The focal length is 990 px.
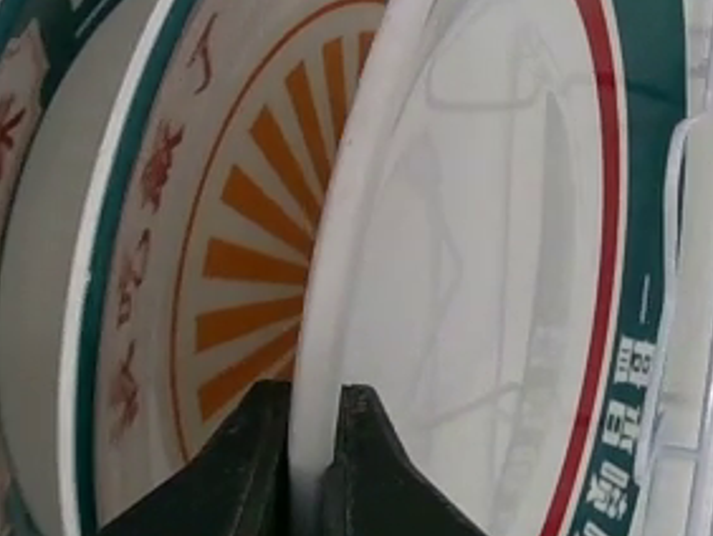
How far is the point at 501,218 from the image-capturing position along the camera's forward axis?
216mm

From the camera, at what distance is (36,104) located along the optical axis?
0.156 metres

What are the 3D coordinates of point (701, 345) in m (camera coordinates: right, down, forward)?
(0.104, 0.023, 0.298)

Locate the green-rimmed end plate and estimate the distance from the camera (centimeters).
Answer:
(511, 183), 21.5 centimeters

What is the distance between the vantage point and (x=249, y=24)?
0.533 feet

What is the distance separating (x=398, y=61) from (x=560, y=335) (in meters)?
0.137

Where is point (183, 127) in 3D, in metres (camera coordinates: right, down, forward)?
(-0.027, -0.022, 0.153)

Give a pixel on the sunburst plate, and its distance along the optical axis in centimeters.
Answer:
[256, 206], 18.0 centimeters

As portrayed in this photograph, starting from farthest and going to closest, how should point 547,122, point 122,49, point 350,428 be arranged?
point 547,122, point 122,49, point 350,428

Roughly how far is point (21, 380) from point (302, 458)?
0.063 meters

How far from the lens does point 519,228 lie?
0.224 meters

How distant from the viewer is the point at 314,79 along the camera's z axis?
0.185 metres

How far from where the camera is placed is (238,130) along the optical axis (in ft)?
0.558

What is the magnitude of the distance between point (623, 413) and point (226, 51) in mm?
158

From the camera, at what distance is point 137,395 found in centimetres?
15.3

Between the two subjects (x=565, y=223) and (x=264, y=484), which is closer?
(x=264, y=484)

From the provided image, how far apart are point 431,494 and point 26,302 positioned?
0.287 feet

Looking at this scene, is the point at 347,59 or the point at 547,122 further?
the point at 547,122

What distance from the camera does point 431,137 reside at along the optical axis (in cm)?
18.4
